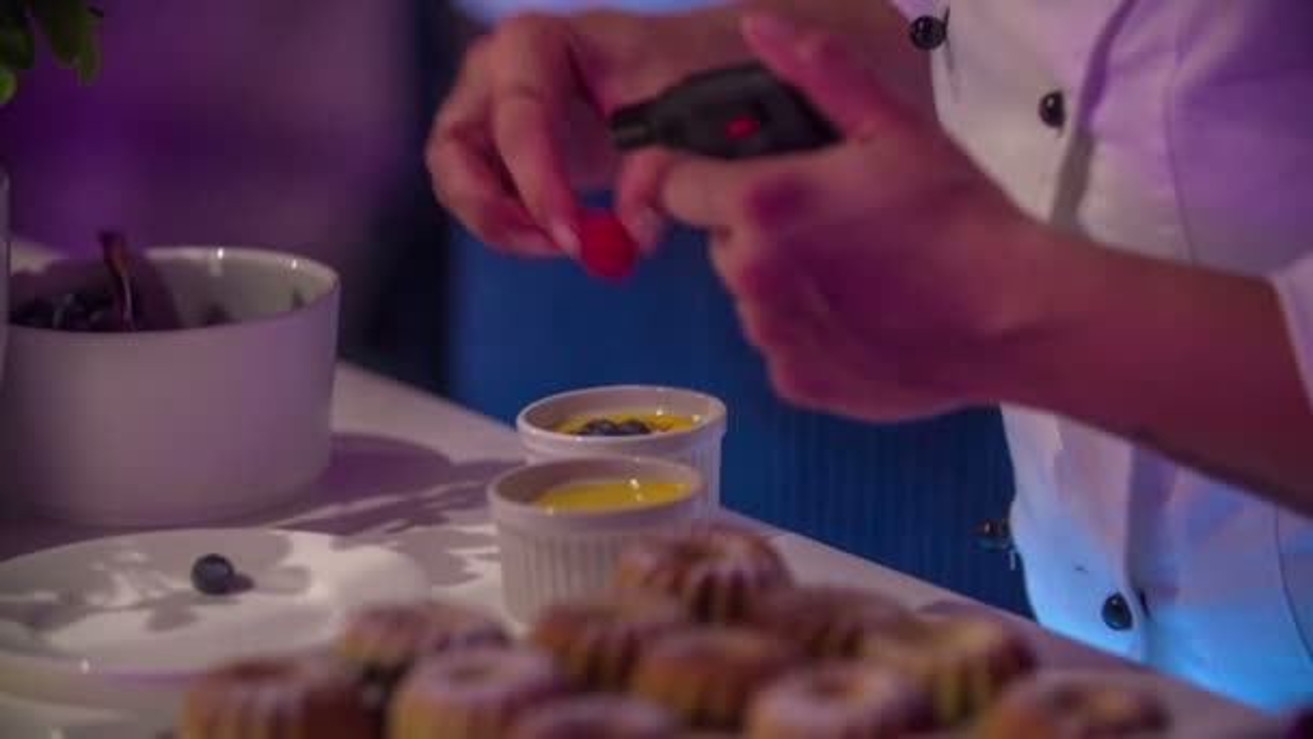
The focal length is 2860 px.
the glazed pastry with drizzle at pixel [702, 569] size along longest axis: 0.06 m
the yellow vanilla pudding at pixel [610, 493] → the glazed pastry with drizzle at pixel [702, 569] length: 0.26 m
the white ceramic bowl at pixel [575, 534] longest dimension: 0.09 m
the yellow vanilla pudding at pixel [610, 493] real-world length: 0.07 m
